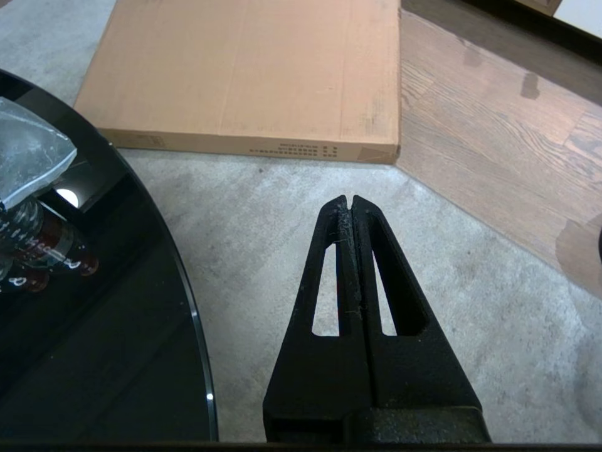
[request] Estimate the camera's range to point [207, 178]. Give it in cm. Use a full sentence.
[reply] The z-distance from the camera to point [207, 178] is 89.7 centimetres.
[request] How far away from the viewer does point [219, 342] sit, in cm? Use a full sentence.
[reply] In this image, the depth of point [219, 342] is roughly 74.9 centimetres.
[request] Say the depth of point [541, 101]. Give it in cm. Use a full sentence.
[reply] As far as I can tell, point [541, 101] is 94.5 centimetres from the camera.
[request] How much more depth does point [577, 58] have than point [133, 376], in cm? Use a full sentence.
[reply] The distance from the camera to point [577, 58] exceeds that to point [133, 376] by 67.8 centimetres.
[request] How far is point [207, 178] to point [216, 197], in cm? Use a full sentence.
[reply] Taking depth into account, point [207, 178] and point [216, 197] are 5.3 centimetres apart.
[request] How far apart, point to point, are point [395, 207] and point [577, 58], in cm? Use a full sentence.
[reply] The segment joining point [395, 207] and point [577, 58] has a length of 63.5 centimetres.
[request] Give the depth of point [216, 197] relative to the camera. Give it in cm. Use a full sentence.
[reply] The depth of point [216, 197] is 87.7 centimetres.
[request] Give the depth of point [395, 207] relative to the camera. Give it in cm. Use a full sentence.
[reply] The depth at point [395, 207] is 84.6 centimetres.
